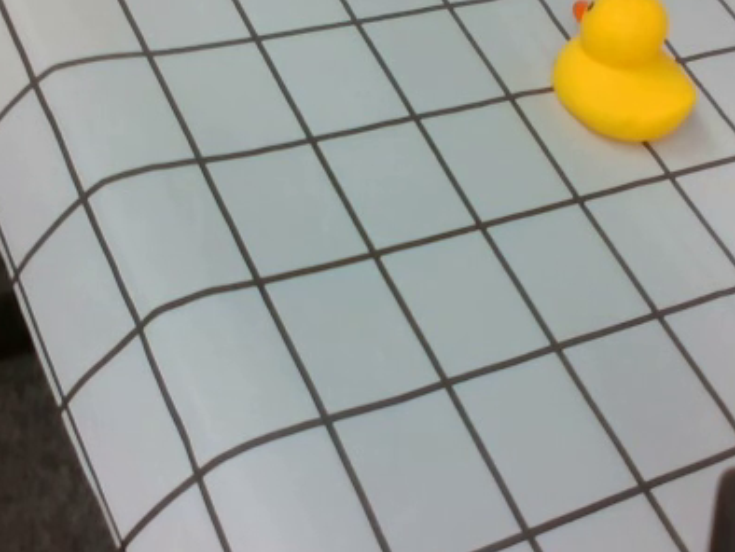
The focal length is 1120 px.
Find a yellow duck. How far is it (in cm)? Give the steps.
Pixel: (616, 79)
Opposite edges: (591, 3), (644, 140)
Apparent size = √((644 − 591)² + (140 − 3)²) = 147 px
Real size ≈ 5.2 cm
Distance = focal length × real size ÷ apparent size = 1120 × 5.2 ÷ 147 = 39.6 cm
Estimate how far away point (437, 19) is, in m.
0.42
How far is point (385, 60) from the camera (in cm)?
40.4
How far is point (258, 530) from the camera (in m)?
0.29
